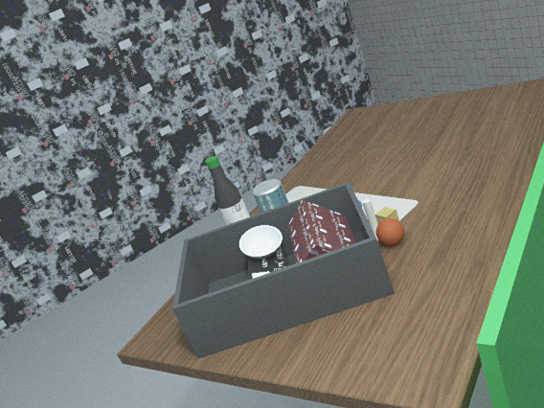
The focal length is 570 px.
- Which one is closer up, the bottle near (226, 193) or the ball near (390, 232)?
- I'd say the ball.
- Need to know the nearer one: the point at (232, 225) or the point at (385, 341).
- The point at (385, 341) is closer.
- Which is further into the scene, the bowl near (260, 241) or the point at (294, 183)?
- It would be the point at (294, 183).
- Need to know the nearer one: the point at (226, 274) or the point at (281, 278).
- Looks like the point at (281, 278).
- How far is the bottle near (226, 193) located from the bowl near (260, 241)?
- About 198 millimetres apart.
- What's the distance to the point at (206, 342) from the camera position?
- 1035 millimetres from the camera.
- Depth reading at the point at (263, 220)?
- About 1217 millimetres from the camera.
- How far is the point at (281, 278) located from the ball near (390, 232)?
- Roughly 265 millimetres in a straight line.
